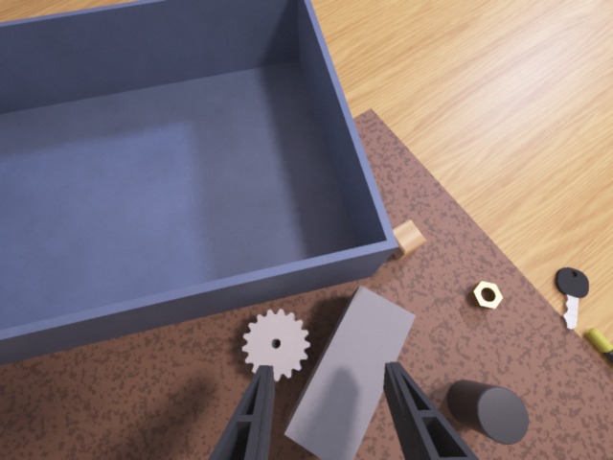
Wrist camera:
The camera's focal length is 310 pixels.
What's the depth to the block seen at <349, 377>? Roughly is fine. Answer: Roughly 164 mm.
Estimate the distance that separates the surface at <191, 322> and the gear seen at <265, 338>. Roughly is fine. Answer: 59 mm or so.
Who is nearer to the camera, the nut seen at <490, 291> or the cylinder seen at <488, 410>? Answer: It's the cylinder.
What's the distance to the surface at <190, 46> from the camera position? Roughly is fine. Answer: Roughly 254 mm.
distance from camera to the bin seen at <173, 169>? Roughly is fine. Answer: It's roughly 250 mm from the lens.
Where along the depth axis is the gear seen at <265, 338>, counting from the camera? Roughly is fine. Answer: About 187 mm from the camera.
Which of the surface at <191, 322> and the surface at <131, 147> is at the front, depth-wise? Answer: Going with the surface at <191, 322>.
how far between the cylinder seen at <488, 410> and the bin seen at <173, 169>
Roughly is fine. Answer: Somewhere around 260 mm.
